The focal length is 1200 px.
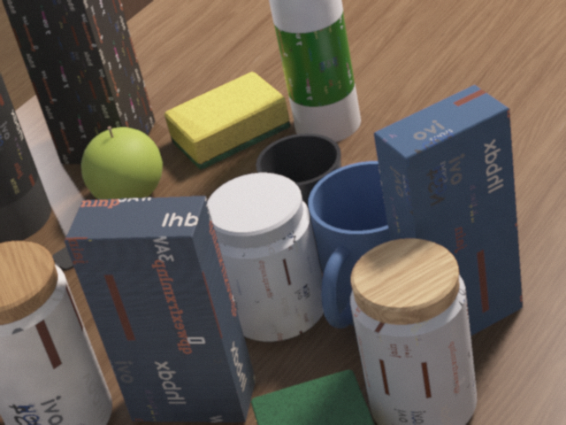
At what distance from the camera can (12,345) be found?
0.76 m

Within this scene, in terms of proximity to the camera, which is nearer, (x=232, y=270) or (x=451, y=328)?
(x=451, y=328)

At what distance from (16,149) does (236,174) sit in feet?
0.63

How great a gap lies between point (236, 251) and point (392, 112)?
0.31 m

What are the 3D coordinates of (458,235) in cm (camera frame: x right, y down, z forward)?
(11.7, 1.6, 79.7)

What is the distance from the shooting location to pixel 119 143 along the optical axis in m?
1.01

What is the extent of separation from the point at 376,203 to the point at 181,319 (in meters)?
0.20

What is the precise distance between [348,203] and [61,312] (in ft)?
0.79

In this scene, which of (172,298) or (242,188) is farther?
(242,188)

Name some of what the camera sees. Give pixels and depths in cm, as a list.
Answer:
- jar (414, 335): 72.3 cm
- box (164, 307): 76.9 cm

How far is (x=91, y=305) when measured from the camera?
2.552 feet

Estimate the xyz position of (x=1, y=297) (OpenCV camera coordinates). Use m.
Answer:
(-0.177, 0.053, 0.756)

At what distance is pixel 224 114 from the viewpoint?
107.5 centimetres

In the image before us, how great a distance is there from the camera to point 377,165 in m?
0.88

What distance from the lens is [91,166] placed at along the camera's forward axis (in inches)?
39.93

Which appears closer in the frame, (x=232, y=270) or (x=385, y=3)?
(x=232, y=270)

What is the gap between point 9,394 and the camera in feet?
2.60

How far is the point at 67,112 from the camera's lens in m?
1.07
